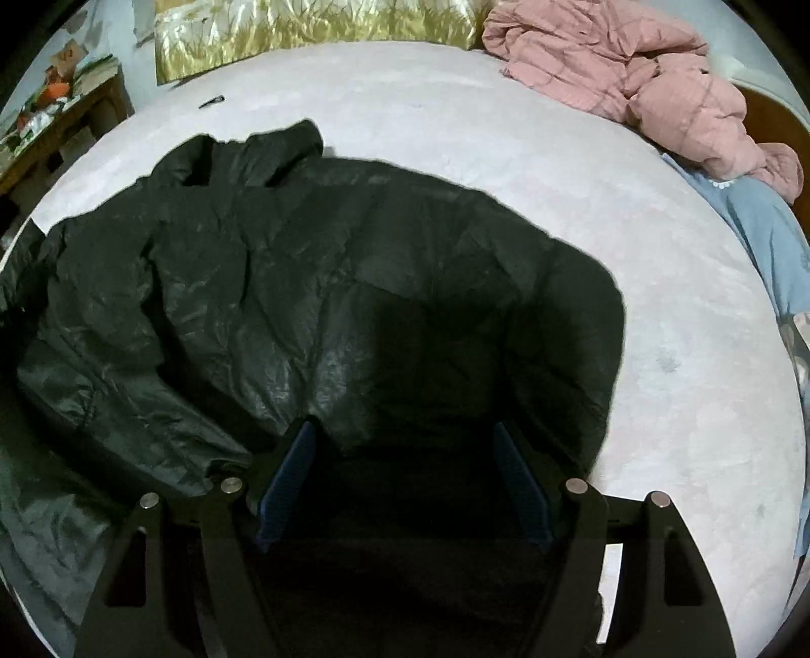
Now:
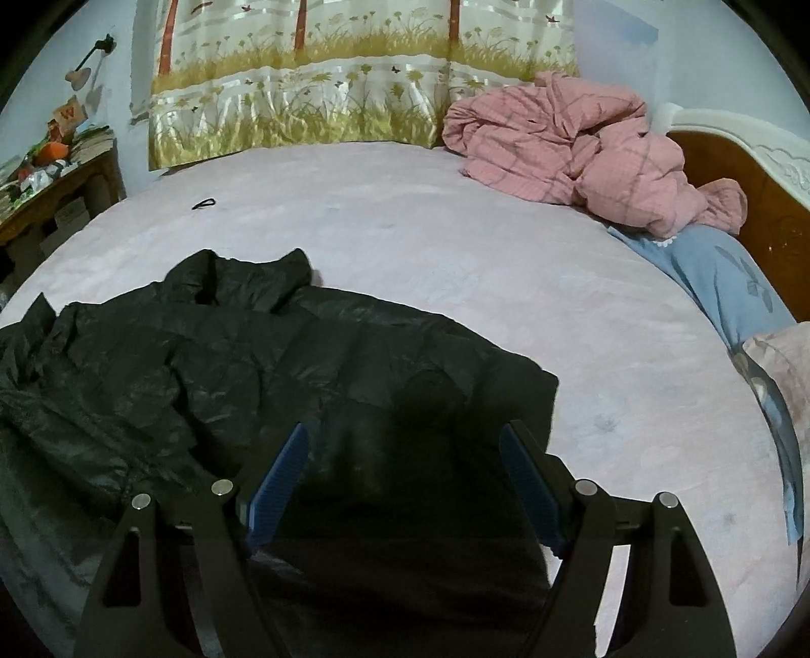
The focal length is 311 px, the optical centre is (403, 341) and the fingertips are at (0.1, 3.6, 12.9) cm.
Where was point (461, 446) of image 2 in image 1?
[512, 366]
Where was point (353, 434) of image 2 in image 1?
[363, 327]
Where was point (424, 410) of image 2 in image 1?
[466, 307]
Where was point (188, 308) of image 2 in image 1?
[171, 192]
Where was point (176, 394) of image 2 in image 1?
[149, 291]
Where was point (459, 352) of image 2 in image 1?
[513, 235]
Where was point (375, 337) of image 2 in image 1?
[397, 203]
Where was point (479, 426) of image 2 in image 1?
[540, 339]
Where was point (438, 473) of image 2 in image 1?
[479, 403]
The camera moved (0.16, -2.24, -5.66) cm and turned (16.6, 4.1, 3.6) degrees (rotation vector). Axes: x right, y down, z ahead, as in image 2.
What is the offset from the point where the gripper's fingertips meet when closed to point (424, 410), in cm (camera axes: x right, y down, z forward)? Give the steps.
Match in image 1: (466, 307)
Lens distortion: too large to triangulate
Depth by eye ~ 19.4 cm
Right of the camera = (x - centre x) * depth / focal length = (424 - 403) * 19.4 / 311 = 1.3 cm
Down from the camera = (y - centre y) * depth / focal length = (410 - 341) * 19.4 / 311 = 4.3 cm
From the fingertips = (right, down, depth) - fingertips = (1.3, 4.3, 19.4) - (0.1, 3.6, 12.9) = (1.2, 0.7, 6.5) cm
Is that point where the fingertips would close? no
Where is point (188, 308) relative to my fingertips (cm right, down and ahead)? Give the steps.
Match in image 1: (171, 192)
Lens distortion: too large to triangulate
Depth by eye ~ 25.5 cm
Right of the camera ~ -21.4 cm
Down from the camera ~ -3.3 cm
From the fingertips = (right, down, depth) - fingertips = (-21.4, -3.3, 25.5) - (0.1, 3.6, 12.9) = (-21.5, -6.9, 12.6) cm
Is that point where the fingertips would close? no
